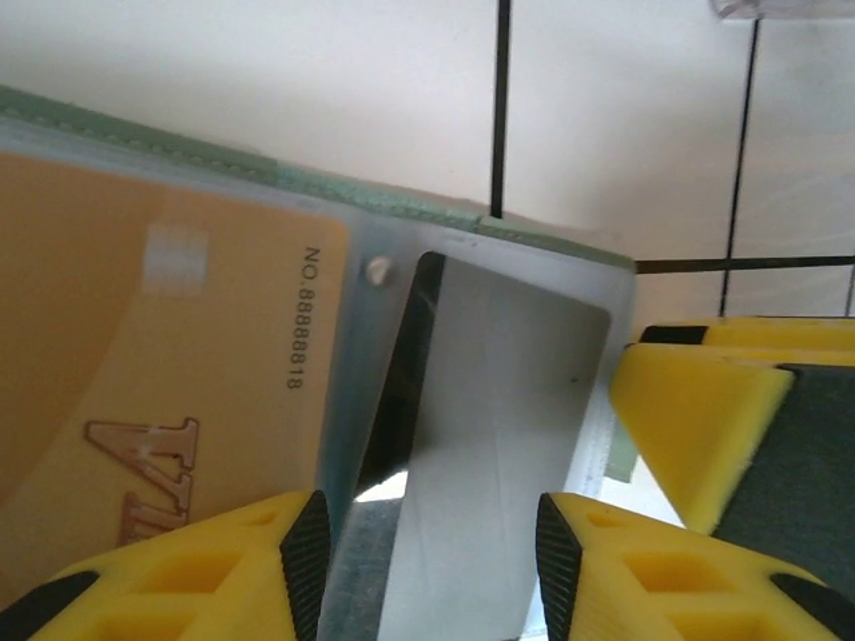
Query: Does nudging the orange-yellow credit card at (x=160, y=375) toward the right edge of the picture mean closing in on the pale grey credit card at (x=494, y=401) sideways?
Result: yes
Query: When pixel columns are numbered from the left, which object has the smaller column index, the orange-yellow credit card at (x=160, y=375) or the pale grey credit card at (x=494, y=401)?
Result: the orange-yellow credit card
